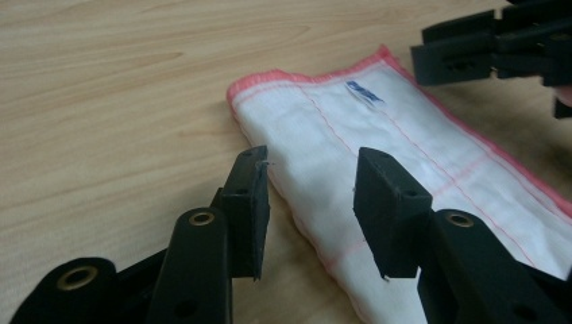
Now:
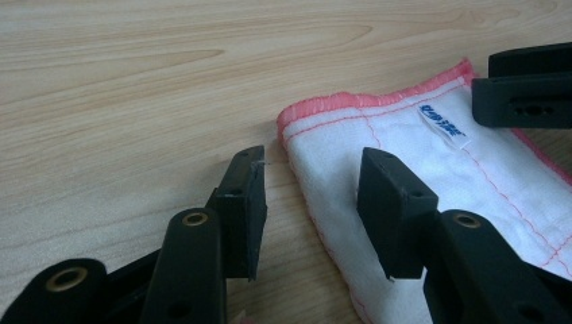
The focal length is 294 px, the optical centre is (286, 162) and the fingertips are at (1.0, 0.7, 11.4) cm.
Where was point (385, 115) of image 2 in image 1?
[318, 87]
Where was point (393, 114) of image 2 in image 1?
[324, 87]
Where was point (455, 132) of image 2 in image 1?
[375, 99]
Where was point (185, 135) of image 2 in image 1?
[154, 118]
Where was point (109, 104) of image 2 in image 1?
[90, 98]
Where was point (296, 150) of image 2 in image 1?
[243, 114]
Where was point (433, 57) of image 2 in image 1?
[362, 47]
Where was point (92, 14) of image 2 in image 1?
[69, 31]
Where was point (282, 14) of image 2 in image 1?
[231, 21]
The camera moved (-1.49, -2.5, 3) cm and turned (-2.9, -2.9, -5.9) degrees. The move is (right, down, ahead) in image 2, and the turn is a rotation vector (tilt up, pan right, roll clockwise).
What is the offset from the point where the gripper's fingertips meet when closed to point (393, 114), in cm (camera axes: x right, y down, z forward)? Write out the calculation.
In image 1: (324, 87)
Lens distortion: small
With the camera's turn undone = (324, 87) rotated by (2.9, 2.9, 5.9) degrees = (348, 75)
Disparity in x = 348 - 393 = -45 px
Pixels from centre = 348 - 286 = 62 px
Depth = (focal length * move right - pixels from centre * move ahead) / disparity = (294 * (-1.49) - 62 * 3) / (-45) = (-438.06 - 186) / (-45) = -624.06 / (-45) = 13.9 cm
Right of the camera = (x - centre x) * depth / focal length = (393 - 286) * 13.9 / 294 = 5.1 cm
Down from the camera = (y - centre y) * depth / focal length = (114 - 162) * 13.9 / 294 = -2.3 cm
From the fingertips = (right, down, depth) - fingertips = (5.1, -2.3, 13.9) - (1.0, 0.7, 11.4) = (4.1, -3.0, 2.5) cm
Between the fingers? no
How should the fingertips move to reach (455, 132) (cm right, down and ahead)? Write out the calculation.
In image 1: (375, 99)
Lens distortion: small
With the camera's turn undone = (375, 99) rotated by (2.9, 2.9, 5.9) degrees = (400, 93)
Disparity in x = 400 - 455 = -55 px
Pixels from centre = 400 - 286 = 114 px
Depth = (focal length * move right - pixels from centre * move ahead) / disparity = (294 * (-1.49) - 114 * 3) / (-55) = (-438.06 - 342) / (-55) = -780.06 / (-55) = 14.2 cm
Right of the camera = (x - centre x) * depth / focal length = (455 - 286) * 14.2 / 294 = 8.2 cm
Down from the camera = (y - centre y) * depth / focal length = (132 - 162) * 14.2 / 294 = -1.4 cm
From the fingertips = (right, down, depth) - fingertips = (8.2, -1.4, 14.2) - (1.0, 0.7, 11.4) = (7.2, -2.1, 2.8) cm
Between the fingers? no
